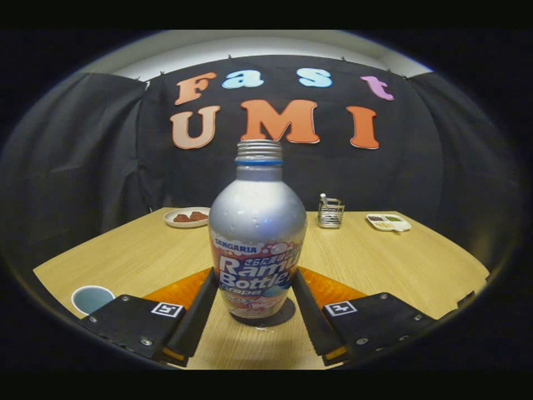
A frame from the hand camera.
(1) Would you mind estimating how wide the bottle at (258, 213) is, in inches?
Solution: Approx. 2.4 in.
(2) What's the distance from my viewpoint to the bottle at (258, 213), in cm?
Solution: Approx. 9.7 cm.
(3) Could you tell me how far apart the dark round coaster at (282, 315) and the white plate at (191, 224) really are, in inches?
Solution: Approx. 18.0 in.
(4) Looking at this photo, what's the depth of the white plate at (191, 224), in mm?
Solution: Approx. 572 mm.
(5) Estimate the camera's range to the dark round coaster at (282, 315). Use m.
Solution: Approx. 0.195 m.
